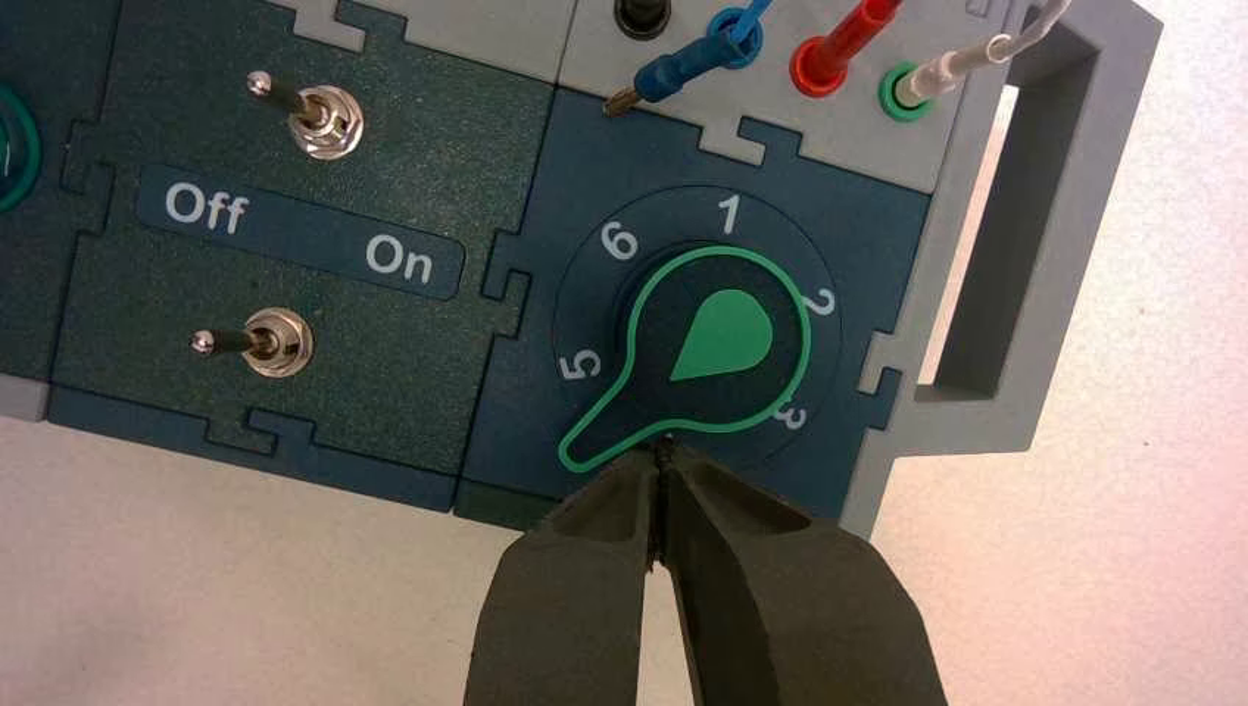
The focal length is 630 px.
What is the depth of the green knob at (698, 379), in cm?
14.5
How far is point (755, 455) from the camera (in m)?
0.165
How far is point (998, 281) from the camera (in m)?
0.178
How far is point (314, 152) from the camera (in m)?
0.148
